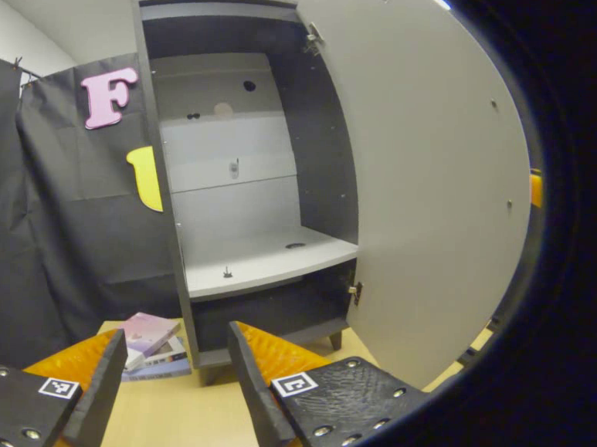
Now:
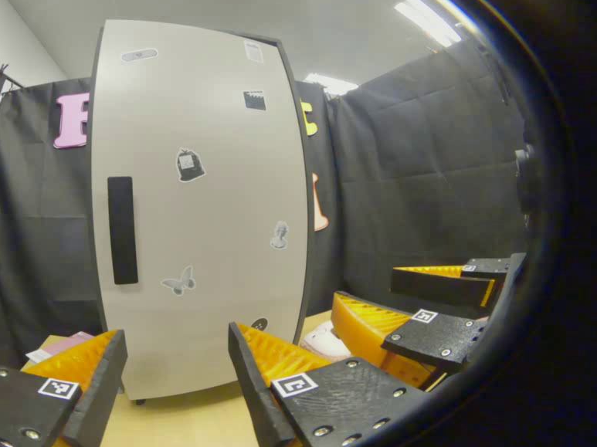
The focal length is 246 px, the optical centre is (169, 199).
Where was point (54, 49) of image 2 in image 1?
[60, 39]
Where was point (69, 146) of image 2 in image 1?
[101, 125]
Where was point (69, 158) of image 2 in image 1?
[105, 137]
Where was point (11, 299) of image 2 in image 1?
[60, 286]
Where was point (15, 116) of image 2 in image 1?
[41, 104]
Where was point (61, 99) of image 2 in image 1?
[85, 82]
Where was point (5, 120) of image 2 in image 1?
[30, 109]
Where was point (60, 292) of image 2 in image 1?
[112, 274]
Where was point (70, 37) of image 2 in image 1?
[76, 26]
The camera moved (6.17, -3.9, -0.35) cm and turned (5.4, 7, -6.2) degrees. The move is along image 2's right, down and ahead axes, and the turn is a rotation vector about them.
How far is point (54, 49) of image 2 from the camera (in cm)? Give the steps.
Match in image 1: (60, 39)
Lens distortion: too large to triangulate
Depth: about 212.7 cm
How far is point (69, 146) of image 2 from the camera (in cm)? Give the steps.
Match in image 1: (101, 125)
Lens distortion: too large to triangulate
Depth: about 104.8 cm
